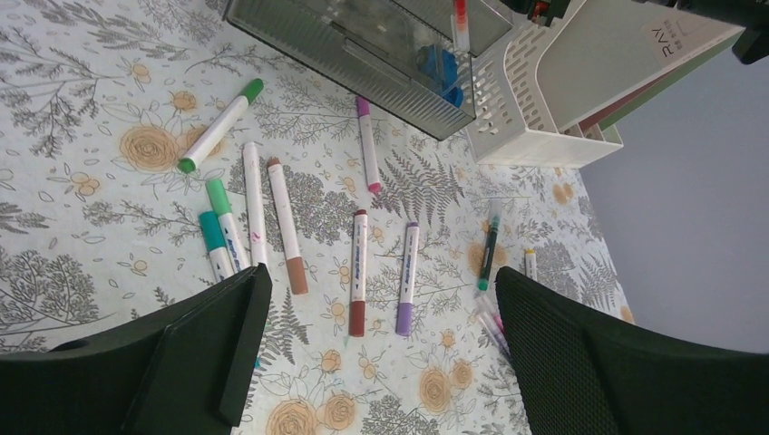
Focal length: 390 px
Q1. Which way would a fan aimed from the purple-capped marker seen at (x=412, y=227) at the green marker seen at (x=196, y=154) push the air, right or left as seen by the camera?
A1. left

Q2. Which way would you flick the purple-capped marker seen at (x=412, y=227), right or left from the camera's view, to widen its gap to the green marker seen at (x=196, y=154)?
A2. right

